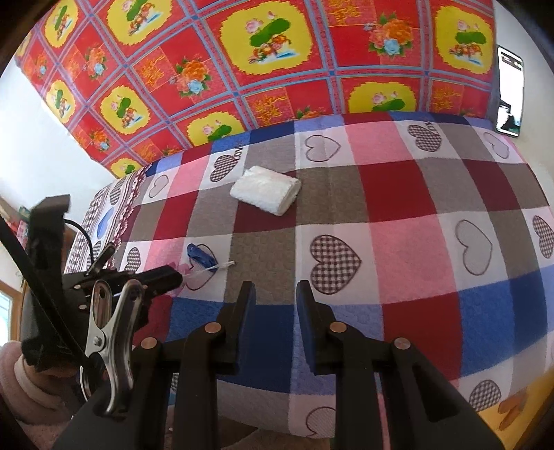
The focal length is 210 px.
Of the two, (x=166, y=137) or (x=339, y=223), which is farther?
(x=166, y=137)

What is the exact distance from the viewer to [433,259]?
15.4 cm

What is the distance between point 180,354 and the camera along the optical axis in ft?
0.215

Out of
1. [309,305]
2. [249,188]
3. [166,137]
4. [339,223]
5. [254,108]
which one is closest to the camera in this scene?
[309,305]

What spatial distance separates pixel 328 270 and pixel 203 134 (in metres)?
0.331

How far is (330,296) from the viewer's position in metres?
0.174

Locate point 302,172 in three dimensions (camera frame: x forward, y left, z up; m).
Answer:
(0.251, -0.031, 0.072)

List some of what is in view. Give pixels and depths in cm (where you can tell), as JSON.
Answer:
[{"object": "blue wrapper", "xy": [200, 254], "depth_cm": 23.2}, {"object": "phone", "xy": [509, 93]}]

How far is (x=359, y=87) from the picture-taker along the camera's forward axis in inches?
9.58

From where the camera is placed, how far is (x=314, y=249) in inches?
7.85

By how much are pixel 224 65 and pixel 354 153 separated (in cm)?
22.4

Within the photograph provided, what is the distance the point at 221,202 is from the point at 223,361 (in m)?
0.230

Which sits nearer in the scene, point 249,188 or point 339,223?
point 339,223

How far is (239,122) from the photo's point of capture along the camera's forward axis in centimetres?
32.9

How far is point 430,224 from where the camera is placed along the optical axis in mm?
169

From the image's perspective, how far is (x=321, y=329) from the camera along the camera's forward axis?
0.079m

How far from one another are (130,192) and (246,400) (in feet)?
1.517

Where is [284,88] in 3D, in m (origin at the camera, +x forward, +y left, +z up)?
(0.266, -0.010, 0.214)
